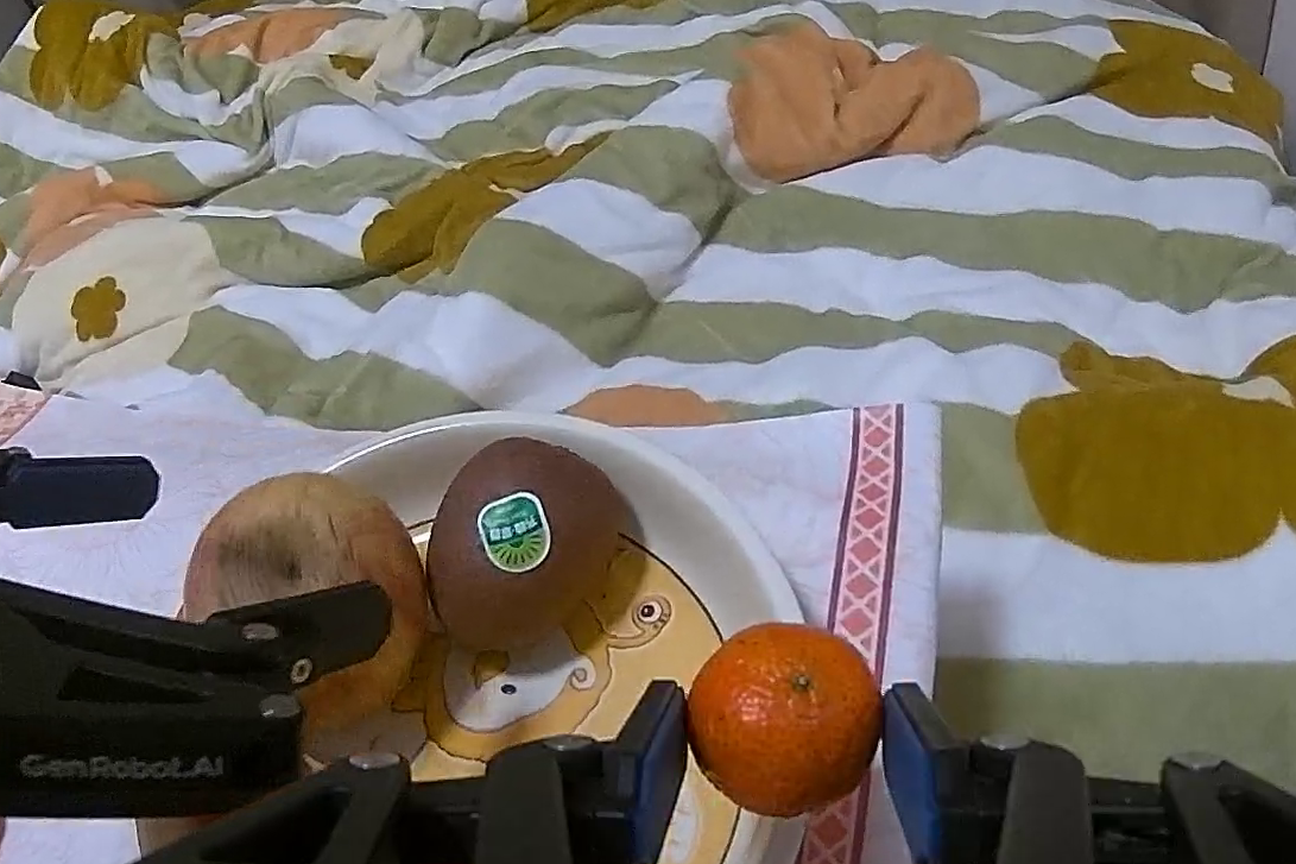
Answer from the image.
Q1. which way does the tangerine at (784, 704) need to move to get to the kiwi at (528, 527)? left or right?
A1. Left.

Q2. If a person carried the tangerine to the kiwi, would they be moving it farther from the camera or closer to the camera?
A2. Farther.

Q3. Relative to the plate at (693, 574), how far left/right, up/down and forward/back is the kiwi at (528, 527), using the camera's directions?
A3. Left 4.3 centimetres; up 1.4 centimetres; back 2.3 centimetres.

